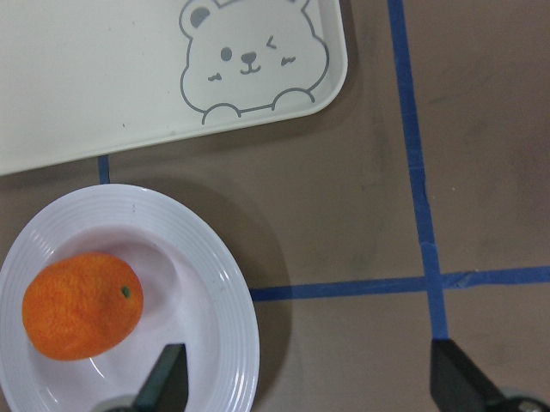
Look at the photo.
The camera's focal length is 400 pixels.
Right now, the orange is 0.167 m from the gripper tips.
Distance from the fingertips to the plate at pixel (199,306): 0.147 m.
